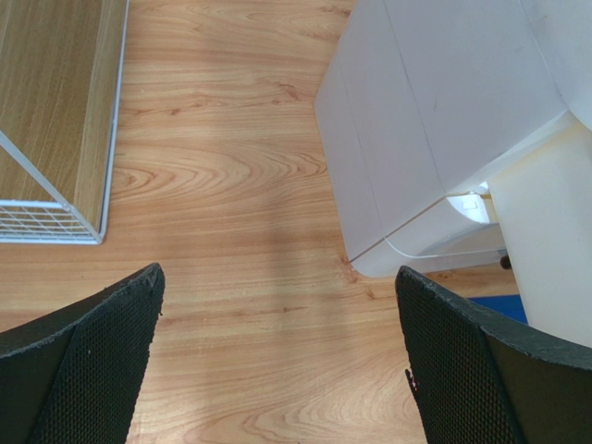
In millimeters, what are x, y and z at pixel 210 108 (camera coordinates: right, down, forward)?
(-81, -106, 373)

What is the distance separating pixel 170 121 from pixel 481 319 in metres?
0.33

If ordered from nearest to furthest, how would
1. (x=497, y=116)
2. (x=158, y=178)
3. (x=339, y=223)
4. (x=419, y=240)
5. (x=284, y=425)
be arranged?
1. (x=497, y=116)
2. (x=419, y=240)
3. (x=284, y=425)
4. (x=158, y=178)
5. (x=339, y=223)

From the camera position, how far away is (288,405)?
0.30 meters

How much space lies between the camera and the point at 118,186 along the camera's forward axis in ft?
1.08

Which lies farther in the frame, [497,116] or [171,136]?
[171,136]

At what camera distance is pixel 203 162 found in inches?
13.93

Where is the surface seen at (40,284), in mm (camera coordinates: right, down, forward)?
(-194, 47, 293)

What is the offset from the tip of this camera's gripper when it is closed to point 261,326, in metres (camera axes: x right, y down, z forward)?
(-0.021, 0.064, 0.169)

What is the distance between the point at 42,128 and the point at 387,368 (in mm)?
347

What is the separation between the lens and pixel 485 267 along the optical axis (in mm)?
379

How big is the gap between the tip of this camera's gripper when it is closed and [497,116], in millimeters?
109

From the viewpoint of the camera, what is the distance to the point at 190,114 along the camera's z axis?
367mm

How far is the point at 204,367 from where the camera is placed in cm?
29.9

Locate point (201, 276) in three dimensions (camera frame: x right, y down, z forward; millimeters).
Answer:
(-77, 44, 321)

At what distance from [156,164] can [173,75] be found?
95mm

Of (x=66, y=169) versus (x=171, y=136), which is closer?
(x=66, y=169)

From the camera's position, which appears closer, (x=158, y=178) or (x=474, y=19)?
(x=474, y=19)

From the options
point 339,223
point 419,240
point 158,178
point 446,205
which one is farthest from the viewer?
point 339,223

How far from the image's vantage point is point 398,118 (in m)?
0.24

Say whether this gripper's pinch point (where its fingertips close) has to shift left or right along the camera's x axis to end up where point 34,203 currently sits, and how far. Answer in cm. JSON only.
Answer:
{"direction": "left", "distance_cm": 15.0}

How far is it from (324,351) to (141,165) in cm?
22.0

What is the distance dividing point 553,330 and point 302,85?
0.32 m

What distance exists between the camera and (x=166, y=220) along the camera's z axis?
1.083 feet

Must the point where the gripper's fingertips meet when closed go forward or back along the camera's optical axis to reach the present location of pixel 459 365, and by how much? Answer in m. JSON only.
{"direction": "back", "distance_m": 0.052}

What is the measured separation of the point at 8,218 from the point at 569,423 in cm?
30.6

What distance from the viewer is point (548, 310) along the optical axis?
16.4cm
